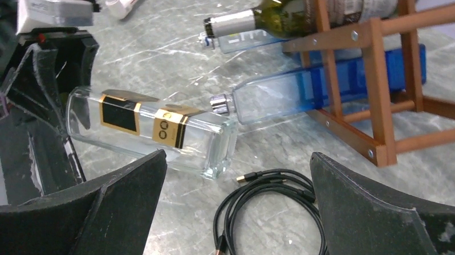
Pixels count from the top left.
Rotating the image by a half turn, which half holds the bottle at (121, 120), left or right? Right
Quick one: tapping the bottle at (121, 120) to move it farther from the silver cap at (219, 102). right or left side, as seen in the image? Right
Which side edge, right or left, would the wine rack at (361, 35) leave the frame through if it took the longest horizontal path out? Left
